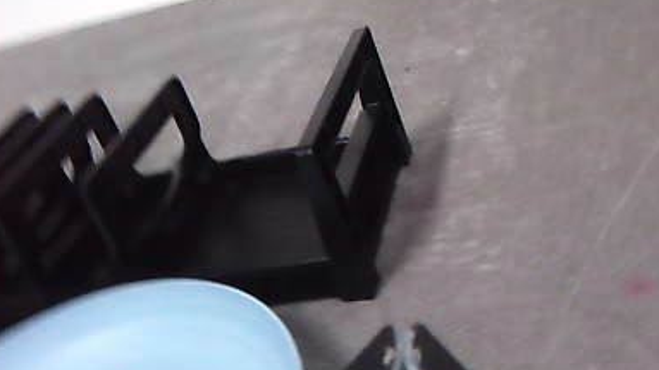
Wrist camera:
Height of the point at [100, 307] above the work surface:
2.1 centimetres
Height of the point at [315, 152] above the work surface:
7.5 centimetres
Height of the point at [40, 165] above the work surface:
7.1 centimetres
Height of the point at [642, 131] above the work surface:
0.0 centimetres
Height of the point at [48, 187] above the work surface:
5.7 centimetres
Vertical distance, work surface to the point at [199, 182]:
1.7 centimetres
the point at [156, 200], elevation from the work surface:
3.2 centimetres
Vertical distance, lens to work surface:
21.6 centimetres
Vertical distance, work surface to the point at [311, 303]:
0.0 centimetres
